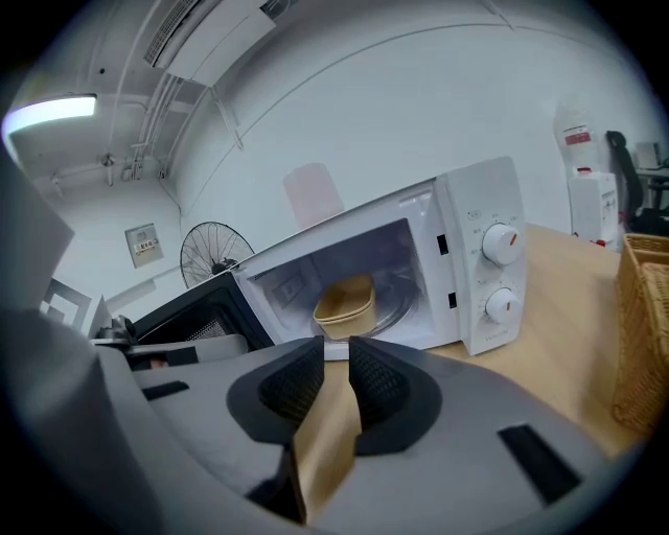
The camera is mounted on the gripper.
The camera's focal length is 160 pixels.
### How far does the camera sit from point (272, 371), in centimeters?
6.1 cm

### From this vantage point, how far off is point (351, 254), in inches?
19.5 in

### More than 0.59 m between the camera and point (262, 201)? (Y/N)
Y

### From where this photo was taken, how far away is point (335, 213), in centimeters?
25.4 cm

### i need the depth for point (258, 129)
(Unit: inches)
42.4 in

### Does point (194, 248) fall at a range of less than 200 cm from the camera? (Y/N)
Y

